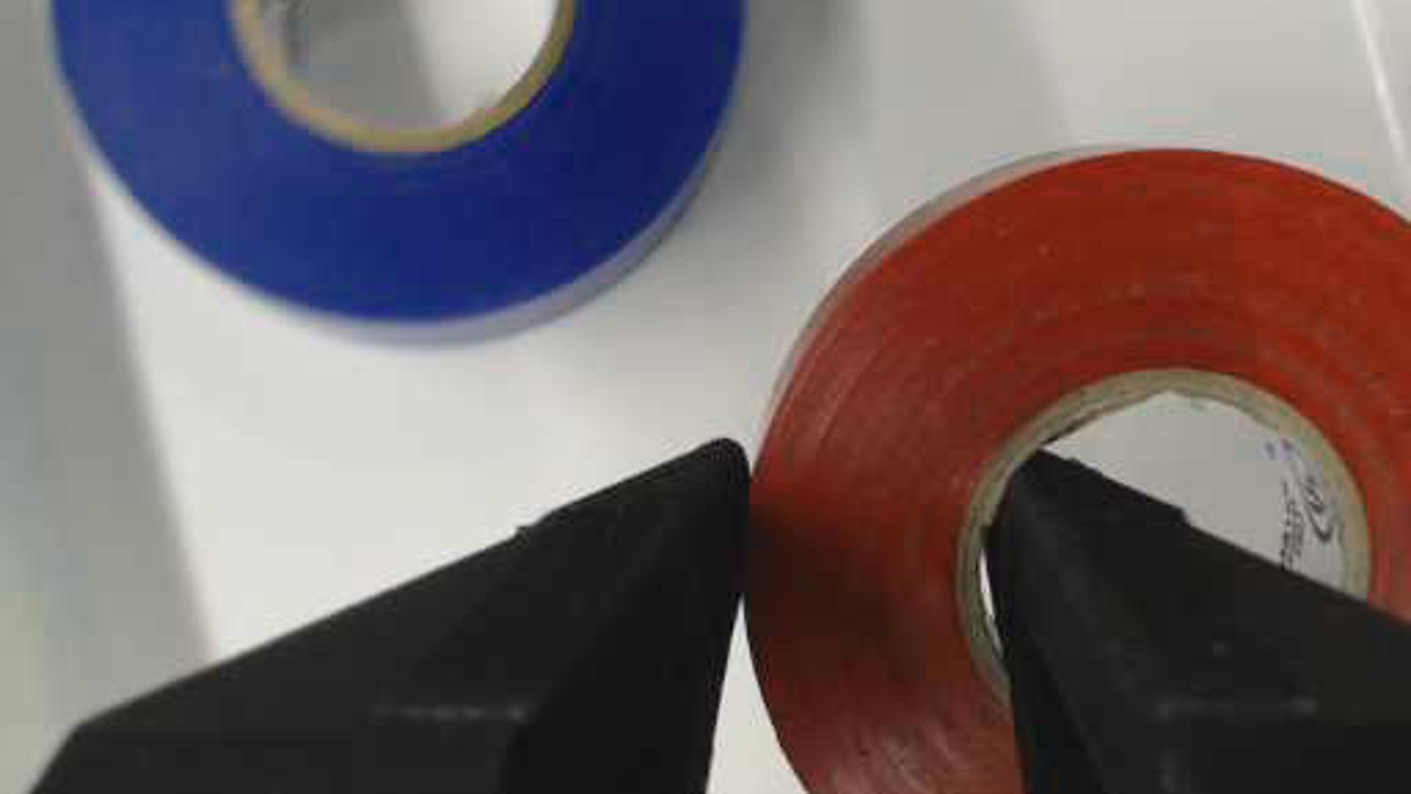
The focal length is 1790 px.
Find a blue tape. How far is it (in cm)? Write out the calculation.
Pixel: (469, 230)
Endpoints: (59, 38), (739, 38)
Span in pixels = 739 − 59 = 680 px
Real span ≈ 7.2 cm
Distance = focal length × real span ÷ span in pixels = 1790 × 7.2 ÷ 680 = 19.0 cm
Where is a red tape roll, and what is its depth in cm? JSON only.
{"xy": [1252, 279], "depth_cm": 14.4}
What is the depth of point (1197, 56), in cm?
22.7
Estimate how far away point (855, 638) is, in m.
0.145
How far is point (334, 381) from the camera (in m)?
0.208
